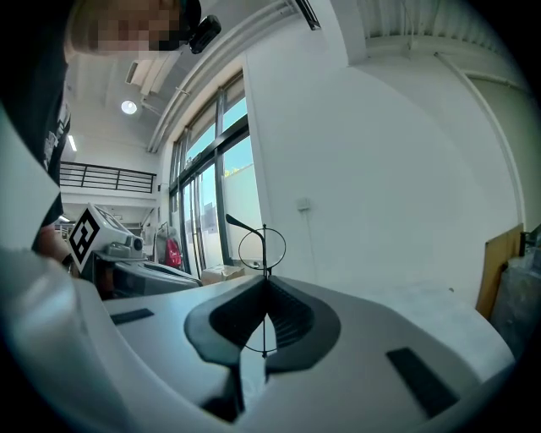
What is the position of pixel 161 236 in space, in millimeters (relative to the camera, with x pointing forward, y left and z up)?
(2220, 2331, -496)

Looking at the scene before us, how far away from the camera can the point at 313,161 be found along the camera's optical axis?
0.838 meters

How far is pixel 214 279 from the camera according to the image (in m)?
1.195

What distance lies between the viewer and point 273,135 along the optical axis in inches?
40.41

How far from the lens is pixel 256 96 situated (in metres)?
1.185

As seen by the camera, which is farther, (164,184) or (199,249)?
(164,184)

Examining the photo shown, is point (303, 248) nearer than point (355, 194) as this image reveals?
No

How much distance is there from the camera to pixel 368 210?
0.642m

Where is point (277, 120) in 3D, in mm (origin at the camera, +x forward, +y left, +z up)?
(1008, -72, 844)

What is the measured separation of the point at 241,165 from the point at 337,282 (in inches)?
66.57

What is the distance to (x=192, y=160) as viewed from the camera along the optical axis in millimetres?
2275

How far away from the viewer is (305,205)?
86.4 cm

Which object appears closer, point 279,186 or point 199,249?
point 279,186

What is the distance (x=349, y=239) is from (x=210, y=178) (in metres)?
2.179

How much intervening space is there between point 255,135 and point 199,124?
2540mm

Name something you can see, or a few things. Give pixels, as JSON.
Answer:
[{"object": "glasses", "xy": [264, 250]}]

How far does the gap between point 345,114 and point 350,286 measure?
117.2 centimetres

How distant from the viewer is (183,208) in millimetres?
2581
